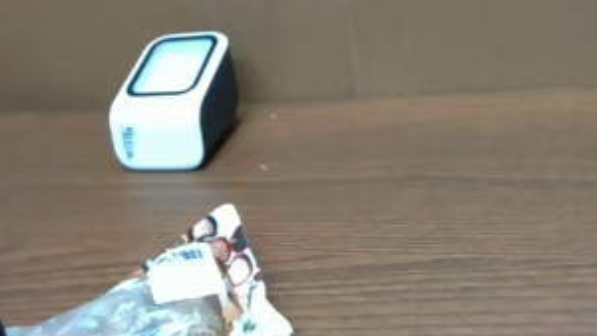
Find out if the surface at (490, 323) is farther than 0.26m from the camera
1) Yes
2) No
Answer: 1) Yes
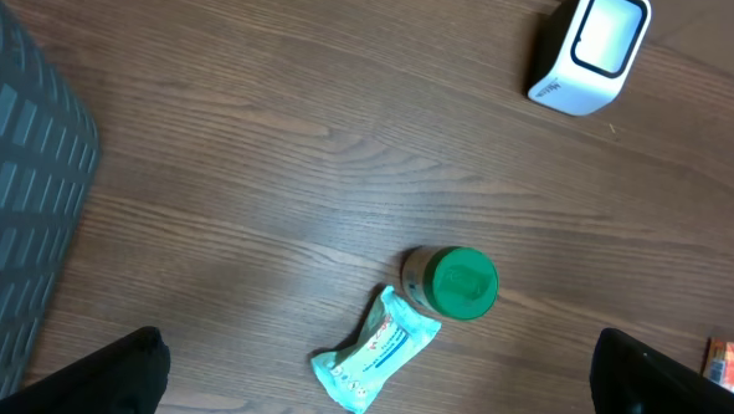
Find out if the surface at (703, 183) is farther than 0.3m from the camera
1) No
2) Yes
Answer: 2) Yes
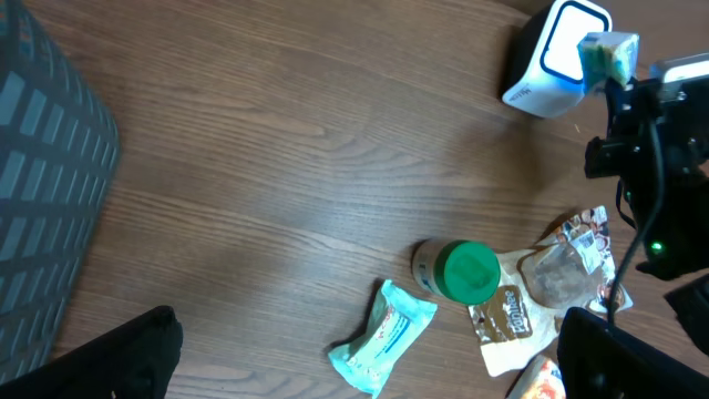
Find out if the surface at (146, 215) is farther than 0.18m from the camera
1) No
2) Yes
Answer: 2) Yes
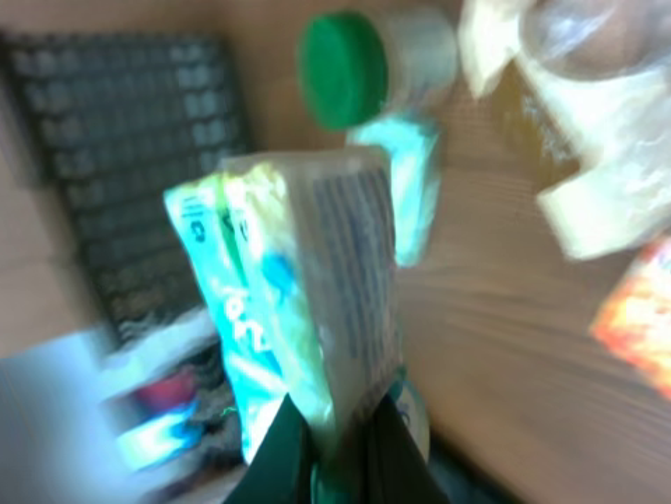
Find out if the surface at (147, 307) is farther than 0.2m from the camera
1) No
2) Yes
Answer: 2) Yes
